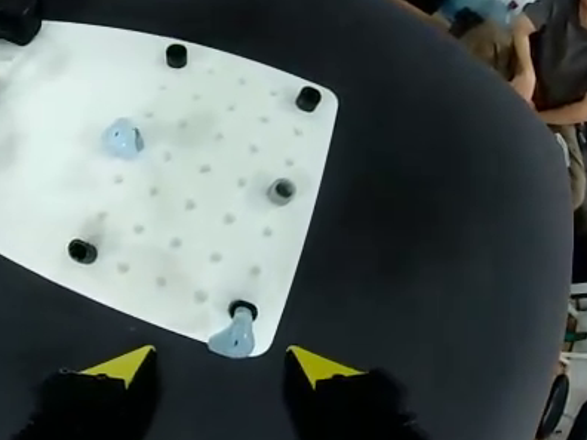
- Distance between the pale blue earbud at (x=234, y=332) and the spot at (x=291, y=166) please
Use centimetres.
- approximately 9.4 centimetres
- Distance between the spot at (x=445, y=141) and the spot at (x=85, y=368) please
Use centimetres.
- approximately 27.8 centimetres
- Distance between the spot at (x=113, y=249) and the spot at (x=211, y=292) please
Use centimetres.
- approximately 5.2 centimetres
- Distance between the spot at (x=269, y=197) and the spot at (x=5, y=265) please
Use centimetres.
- approximately 15.1 centimetres
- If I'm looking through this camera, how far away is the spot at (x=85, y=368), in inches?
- approximately 4.7 inches
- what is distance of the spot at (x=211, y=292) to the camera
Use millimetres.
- approximately 143 millimetres
